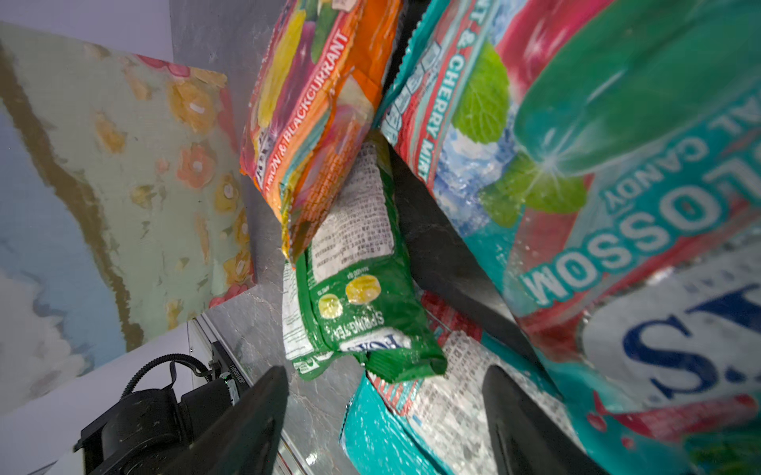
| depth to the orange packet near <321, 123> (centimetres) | 10.0 |
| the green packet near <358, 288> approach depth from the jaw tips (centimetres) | 3.0 |
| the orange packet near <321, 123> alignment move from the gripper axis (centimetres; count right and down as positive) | [-2.4, -7.7] |
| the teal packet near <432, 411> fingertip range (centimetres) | 3.7 |
